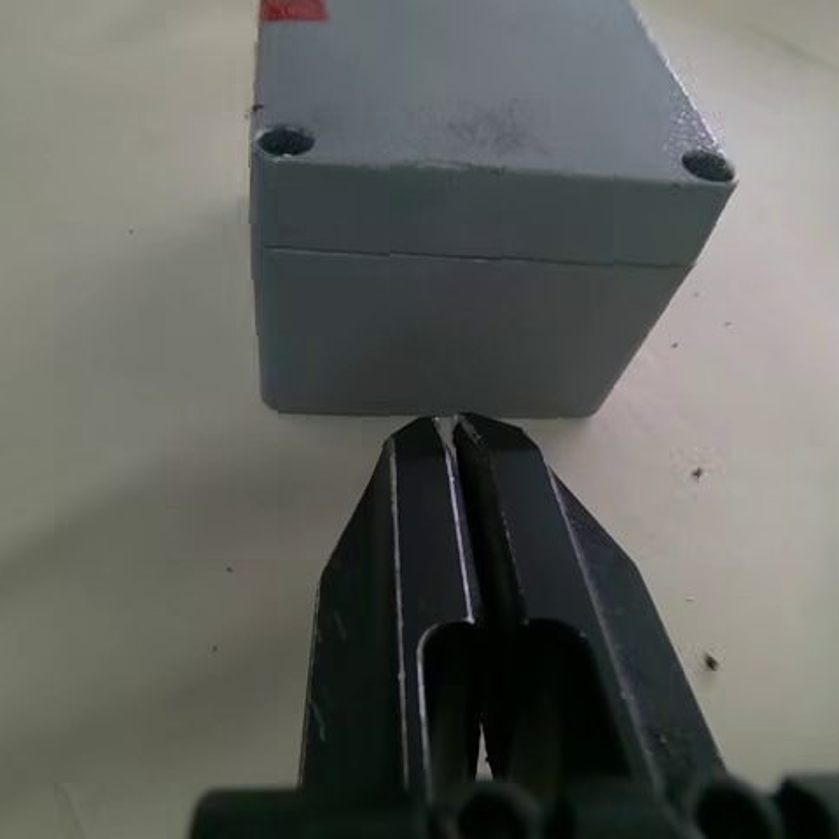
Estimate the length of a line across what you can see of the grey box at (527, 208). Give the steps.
True span ≈ 6.5 cm
Endpoints: (252, 208), (722, 208)
Span in the image = 722 - 252 = 470 px
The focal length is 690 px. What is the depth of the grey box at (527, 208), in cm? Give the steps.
Depth = focal length * true span / span in the image = 690 * 6.5 / 470 = 9.5 cm
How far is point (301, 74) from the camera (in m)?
0.10
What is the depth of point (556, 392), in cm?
12.6
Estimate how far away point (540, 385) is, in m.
0.12
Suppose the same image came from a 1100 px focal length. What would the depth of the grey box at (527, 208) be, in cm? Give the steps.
Depth = focal length * true span / span in the image = 1100 * 6.5 / 470 = 15.2 cm
